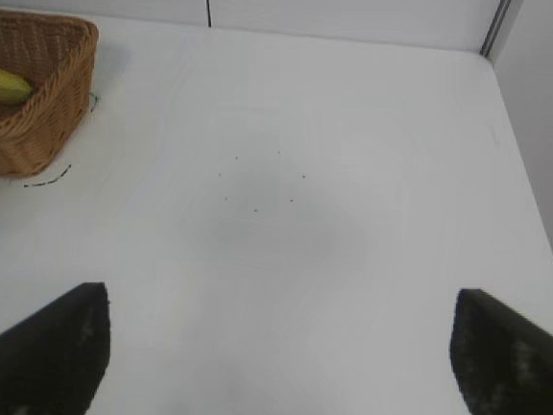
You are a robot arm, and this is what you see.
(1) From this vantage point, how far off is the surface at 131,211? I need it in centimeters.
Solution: Approximately 47.5 centimeters.
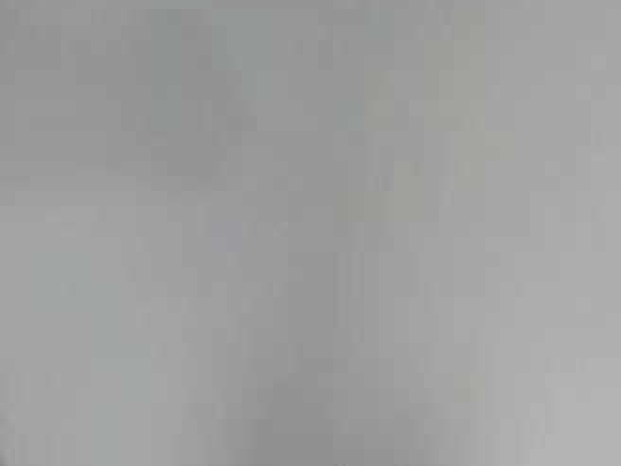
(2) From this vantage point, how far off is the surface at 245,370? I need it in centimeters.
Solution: Approximately 38.0 centimeters.
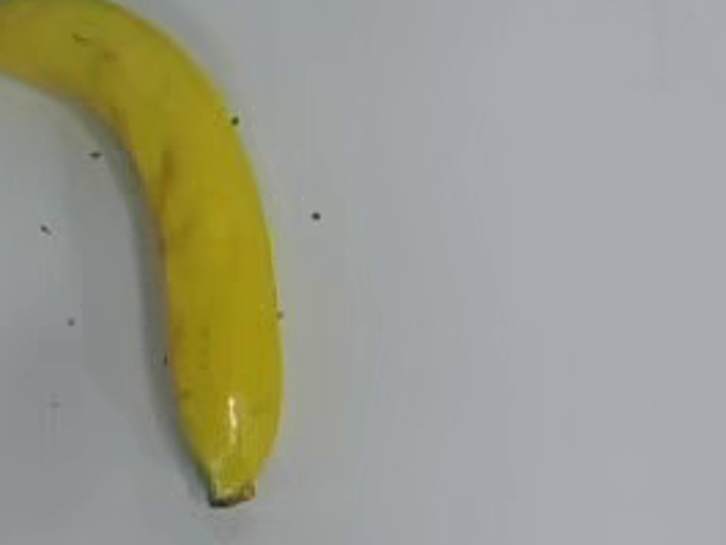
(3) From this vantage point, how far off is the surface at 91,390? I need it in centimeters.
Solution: Approximately 44.2 centimeters.
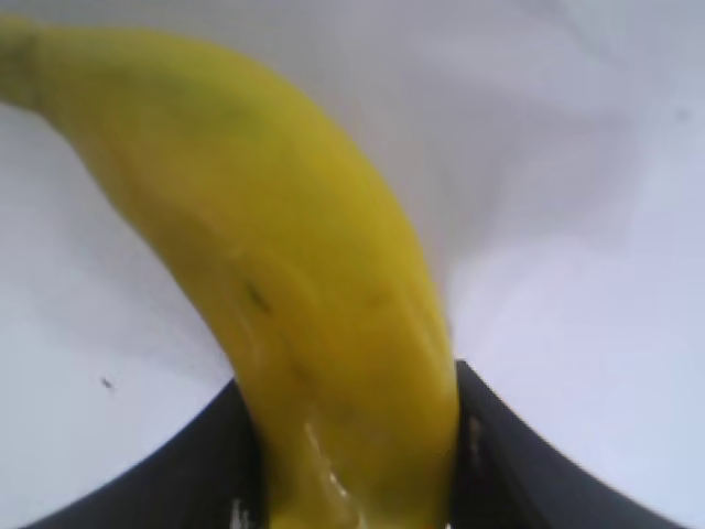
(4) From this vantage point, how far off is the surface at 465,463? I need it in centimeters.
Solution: Approximately 9.6 centimeters.
